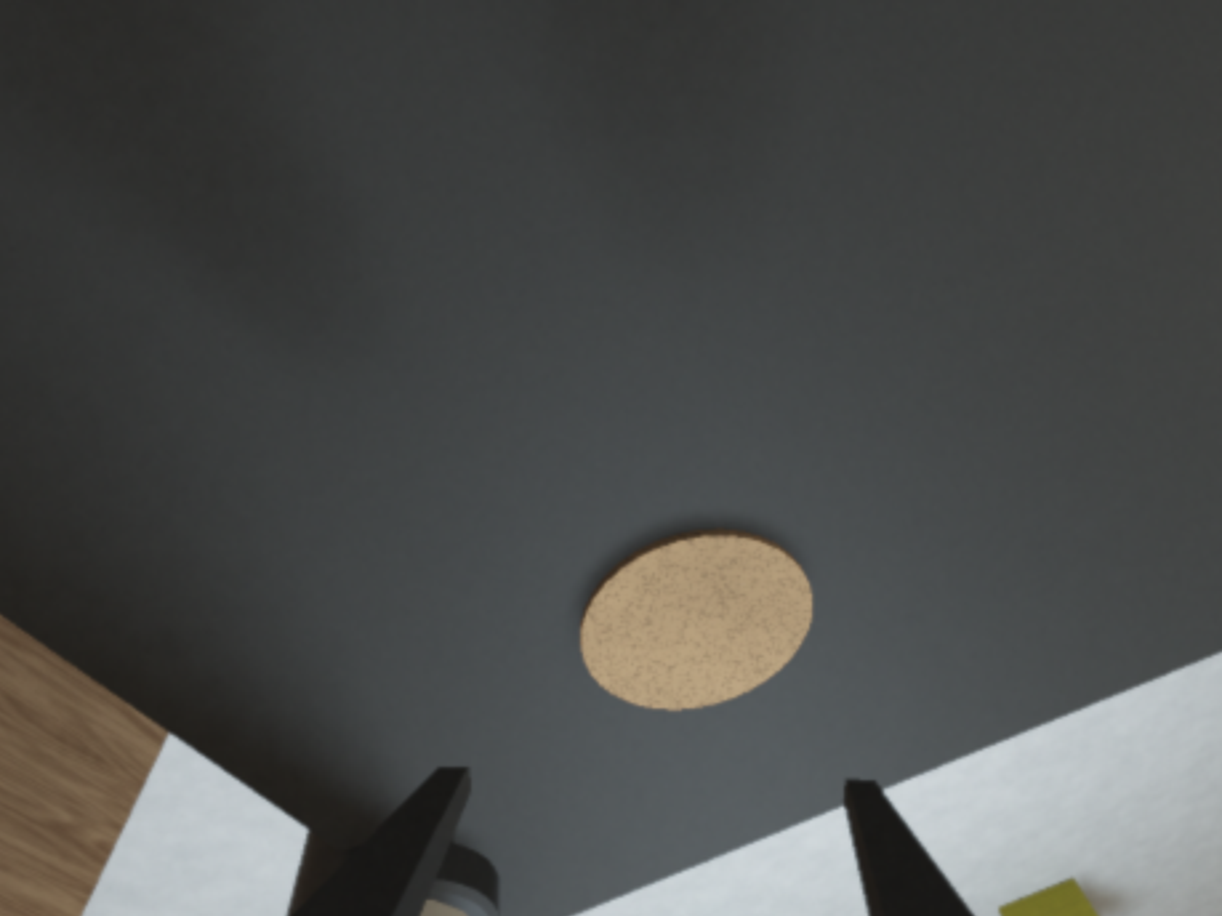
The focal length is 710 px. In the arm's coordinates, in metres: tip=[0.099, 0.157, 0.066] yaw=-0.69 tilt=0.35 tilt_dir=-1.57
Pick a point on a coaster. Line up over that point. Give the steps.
Coaster: pixel (696, 619)
Going straight down, the gripper lands at: (613, 543)
Gap right in the picture ~ 0.028 m
Gap up in the picture ~ -0.037 m
Picture right, in the arm's axes = (cos(yaw), sin(yaw)) = (cos(-0.69), sin(-0.69)) = (0.771, -0.637)
Picture up, in the arm's axes = (-sin(yaw), cos(yaw)) = (0.637, 0.771)
Move = gap right * picture right + gap up * picture up = 0.028 * (0.771, -0.637) + (-0.037) * (0.637, 0.771) = (-0.002, -0.046) m
Goal = tip + move = (0.099, 0.157) + (-0.002, -0.046) = (0.097, 0.111) m
Length of the move = sqrt((-0.002)**2 + (-0.046)**2) = 0.046 m
Lined up to begin with (within 0.02 m)? 0.046 >= 0.02, so no
